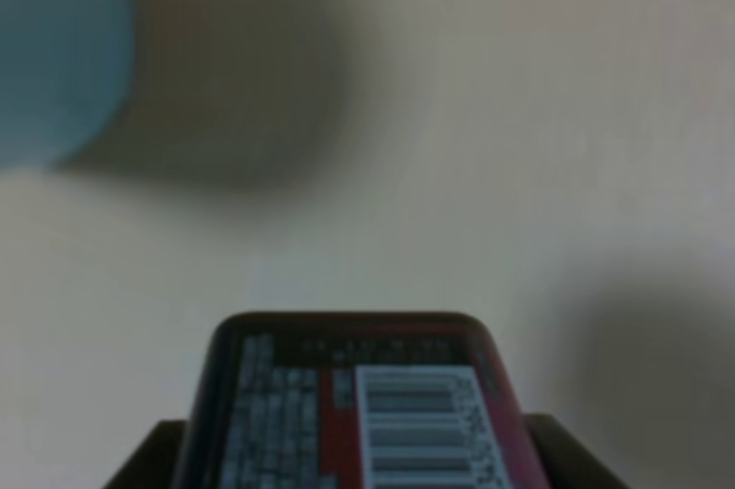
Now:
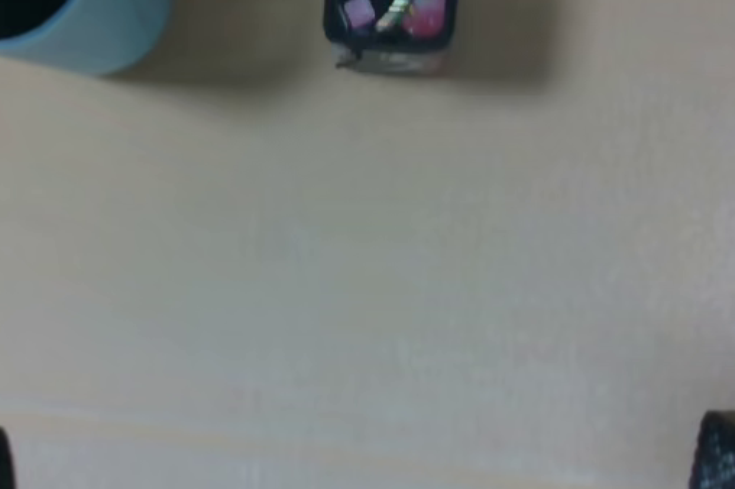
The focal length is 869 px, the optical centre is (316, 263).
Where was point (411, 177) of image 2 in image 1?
[487, 301]
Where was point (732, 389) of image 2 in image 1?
out of view
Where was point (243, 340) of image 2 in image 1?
out of view
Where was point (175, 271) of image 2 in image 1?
[140, 419]
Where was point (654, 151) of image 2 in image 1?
out of view
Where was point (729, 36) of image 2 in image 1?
out of view
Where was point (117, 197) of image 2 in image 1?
[57, 313]
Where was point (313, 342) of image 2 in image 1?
out of view
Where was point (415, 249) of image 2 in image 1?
hidden
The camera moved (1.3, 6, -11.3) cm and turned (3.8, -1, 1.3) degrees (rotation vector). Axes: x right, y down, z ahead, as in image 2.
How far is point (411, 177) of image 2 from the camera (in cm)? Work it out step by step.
Match in image 1: (487, 301)
Lens distortion: small
With the camera's turn undone = (487, 301) rotated by (-3.8, 1, -1.3) degrees = (505, 355)
Disparity in y = 355 − 177 = 178 px
Pixels from centre = 355 − 263 = 92 px
Depth = (focal length × move down − pixels from centre × move ahead) ÷ disparity = (869 × 6 − 92 × (-11.3)) ÷ 178 = (5214 − (-1039.6)) ÷ 178 = 6253.6 ÷ 178 = 35.1 cm
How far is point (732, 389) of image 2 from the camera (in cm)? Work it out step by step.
Match in image 1: out of view, so can't triangulate
Depth by eye ≈ 34.9 cm
